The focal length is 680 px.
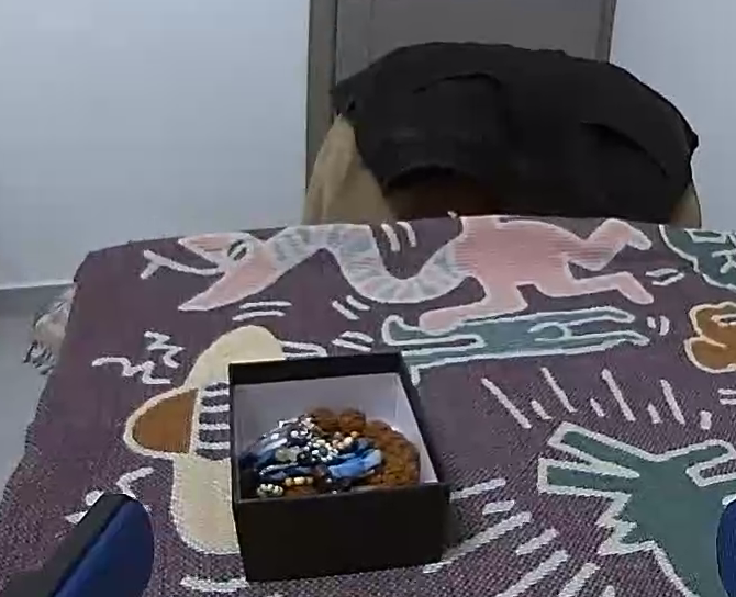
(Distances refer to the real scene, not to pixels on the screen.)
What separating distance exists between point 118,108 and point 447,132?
48.63 inches

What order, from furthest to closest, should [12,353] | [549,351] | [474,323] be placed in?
[12,353]
[474,323]
[549,351]

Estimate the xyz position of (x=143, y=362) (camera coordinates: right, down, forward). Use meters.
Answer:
(-0.169, 0.048, 0.487)

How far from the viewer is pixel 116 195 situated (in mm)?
1824

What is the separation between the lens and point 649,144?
2.682ft

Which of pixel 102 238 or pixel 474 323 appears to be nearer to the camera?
pixel 474 323

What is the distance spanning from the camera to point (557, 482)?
39.2cm

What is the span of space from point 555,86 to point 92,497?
0.75m

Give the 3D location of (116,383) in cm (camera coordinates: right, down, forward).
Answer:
(-18.1, 6.0, 46.1)

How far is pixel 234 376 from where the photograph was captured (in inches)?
15.55

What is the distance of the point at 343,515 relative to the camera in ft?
1.01

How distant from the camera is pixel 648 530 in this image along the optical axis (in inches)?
13.88

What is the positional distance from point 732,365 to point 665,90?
1.34 m

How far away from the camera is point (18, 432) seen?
58.49 inches

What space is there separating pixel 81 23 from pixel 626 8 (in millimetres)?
1518

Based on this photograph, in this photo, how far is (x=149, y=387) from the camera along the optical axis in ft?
1.52

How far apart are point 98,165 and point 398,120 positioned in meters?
1.26

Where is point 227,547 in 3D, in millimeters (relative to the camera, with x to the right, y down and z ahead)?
(-77, 134, 344)

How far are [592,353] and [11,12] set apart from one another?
1.71 meters

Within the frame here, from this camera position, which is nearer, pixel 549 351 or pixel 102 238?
pixel 549 351

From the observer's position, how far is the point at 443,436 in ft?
1.42

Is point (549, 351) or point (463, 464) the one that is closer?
point (463, 464)

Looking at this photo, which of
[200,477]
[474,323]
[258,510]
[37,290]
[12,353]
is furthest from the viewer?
[37,290]
